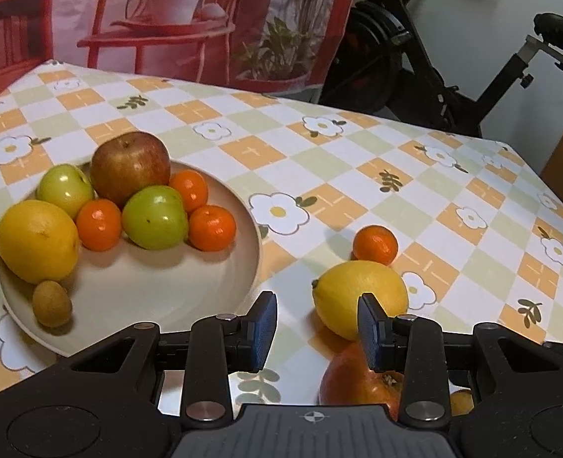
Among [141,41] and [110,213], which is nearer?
[110,213]

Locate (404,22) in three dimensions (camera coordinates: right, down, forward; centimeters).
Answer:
(44.4, -76.5, 117.6)

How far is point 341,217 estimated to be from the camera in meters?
0.35

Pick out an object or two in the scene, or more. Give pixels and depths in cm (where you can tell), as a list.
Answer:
- red apple (358, 380)
- exercise bike (420, 60): 118.7 cm
- tangerine (375, 243): 29.0 cm
- lemon (353, 295)
- beige plate (133, 300): 23.5 cm

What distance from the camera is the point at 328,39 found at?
4.054ft

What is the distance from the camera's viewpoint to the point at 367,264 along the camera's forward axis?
24.0 centimetres

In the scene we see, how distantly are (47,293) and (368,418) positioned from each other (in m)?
0.21

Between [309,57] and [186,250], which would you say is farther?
[309,57]

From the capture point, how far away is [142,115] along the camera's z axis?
41.7cm

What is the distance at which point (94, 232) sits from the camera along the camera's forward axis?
0.23 metres

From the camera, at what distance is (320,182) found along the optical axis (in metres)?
0.39

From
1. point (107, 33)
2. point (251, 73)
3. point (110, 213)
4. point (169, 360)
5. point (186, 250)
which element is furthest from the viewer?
point (251, 73)

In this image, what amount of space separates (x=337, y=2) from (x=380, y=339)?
52.18 inches

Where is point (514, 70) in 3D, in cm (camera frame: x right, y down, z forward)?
(75.0, -51.4, 95.9)

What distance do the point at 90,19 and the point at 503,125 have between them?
4.914 feet

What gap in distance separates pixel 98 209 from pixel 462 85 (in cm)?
153.0

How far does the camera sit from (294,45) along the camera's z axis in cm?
115.3

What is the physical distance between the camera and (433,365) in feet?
0.25
